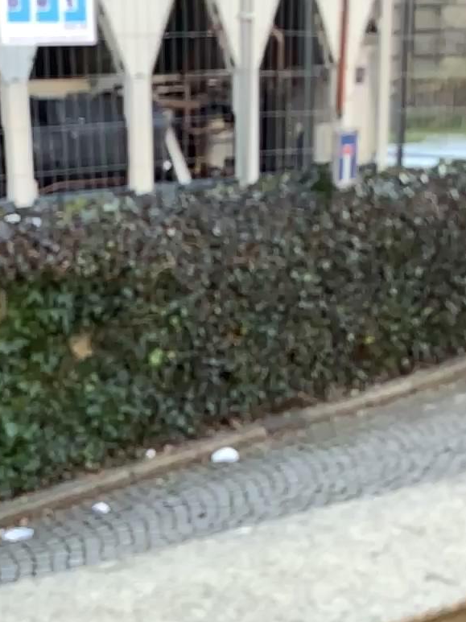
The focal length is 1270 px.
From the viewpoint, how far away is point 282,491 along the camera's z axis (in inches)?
71.7

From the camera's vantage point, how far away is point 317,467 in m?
1.94

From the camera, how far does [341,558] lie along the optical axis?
1.55 metres

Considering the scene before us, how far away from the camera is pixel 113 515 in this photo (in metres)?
1.71
